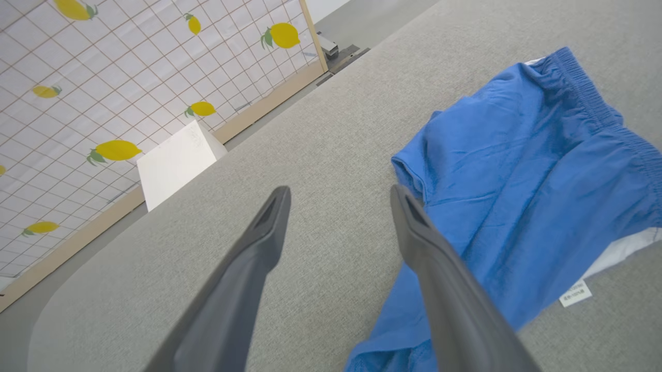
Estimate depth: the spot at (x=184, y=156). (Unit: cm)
69.6 cm
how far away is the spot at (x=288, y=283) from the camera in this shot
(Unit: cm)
23.9 cm
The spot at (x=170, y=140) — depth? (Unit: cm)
75.1 cm
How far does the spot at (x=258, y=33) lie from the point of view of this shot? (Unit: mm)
709 mm
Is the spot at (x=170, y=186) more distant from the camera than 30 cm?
yes
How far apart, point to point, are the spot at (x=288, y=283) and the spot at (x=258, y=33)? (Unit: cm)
71.2 cm
